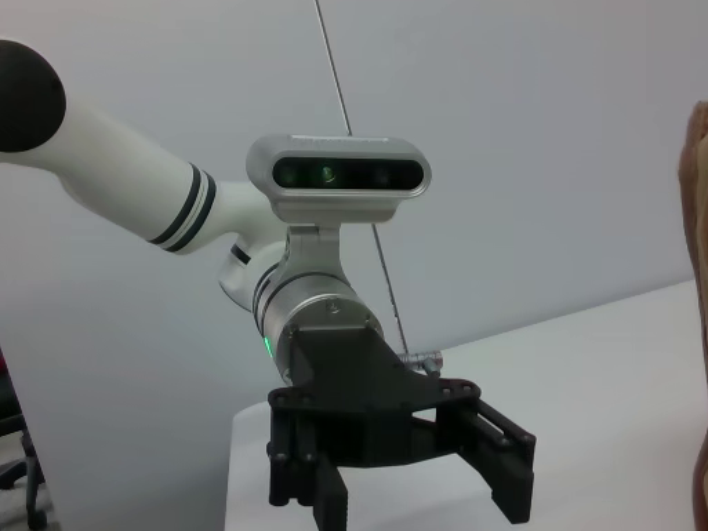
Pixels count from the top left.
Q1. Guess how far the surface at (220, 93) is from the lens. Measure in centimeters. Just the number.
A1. 81.4

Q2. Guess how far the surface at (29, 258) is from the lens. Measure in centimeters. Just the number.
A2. 82.3

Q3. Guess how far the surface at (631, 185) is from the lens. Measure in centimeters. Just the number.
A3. 87.8

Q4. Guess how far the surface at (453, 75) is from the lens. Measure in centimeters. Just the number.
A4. 83.9

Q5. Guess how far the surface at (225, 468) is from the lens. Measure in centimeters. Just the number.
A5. 86.5

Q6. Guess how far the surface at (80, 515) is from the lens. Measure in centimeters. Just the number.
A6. 85.8

